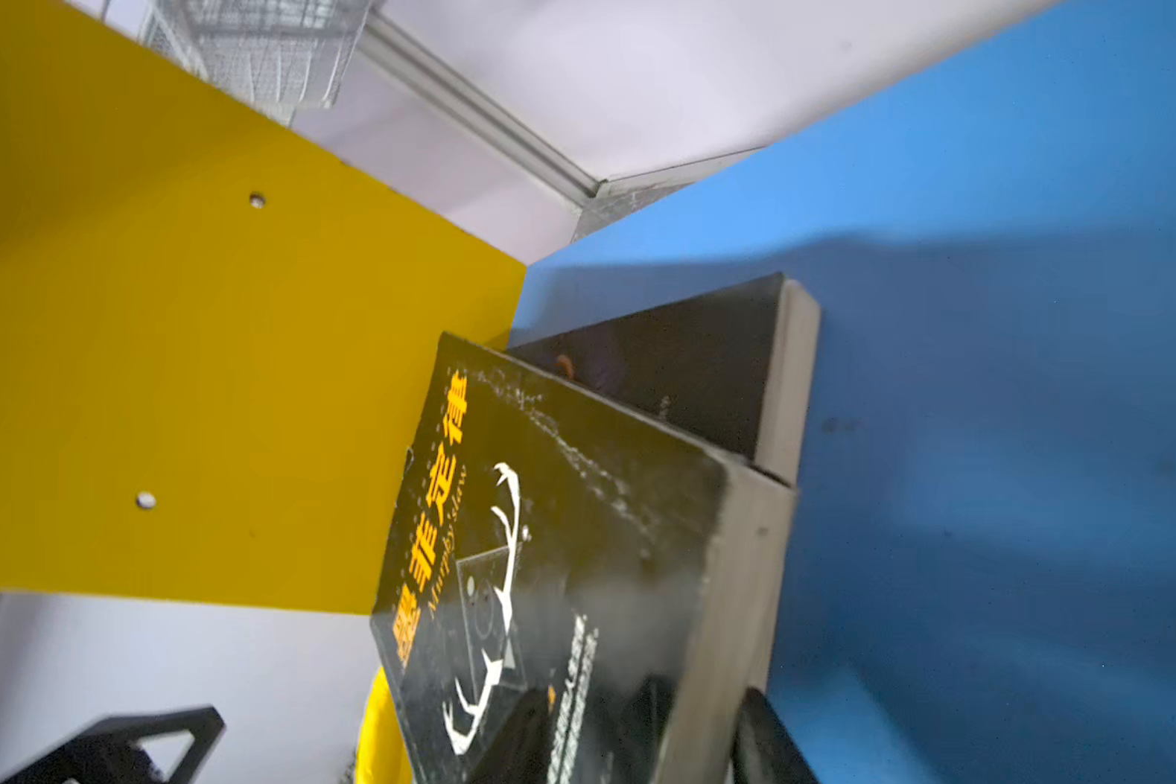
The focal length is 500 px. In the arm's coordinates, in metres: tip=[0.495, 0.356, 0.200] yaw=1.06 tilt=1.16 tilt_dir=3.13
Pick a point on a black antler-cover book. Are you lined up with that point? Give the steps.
Black antler-cover book: at (535, 542)
Where the gripper would land, going straight down: (631, 715)
Error right in the picture ≈ -0.026 m
Error up in the picture ≈ 0.035 m
Picture right, in the arm's axes = (cos(yaw), sin(yaw)) = (cos(1.06), sin(1.06)) = (0.489, 0.872)
Picture up, in the arm's axes = (-sin(yaw), cos(yaw)) = (-0.872, 0.489)
Move = error right × picture right + error up × picture up = -0.026 × (0.489, 0.872) + 0.035 × (-0.872, 0.489) = (-0.043, -0.006) m
New position = tip + move = (0.495, 0.356) + (-0.043, -0.006) = (0.452, 0.350) m
Length of the move = √((-0.043)² + (-0.006)²) = 0.043 m
Lined up (within 0.02 m)? 0.043 ≥ 0.02, so no
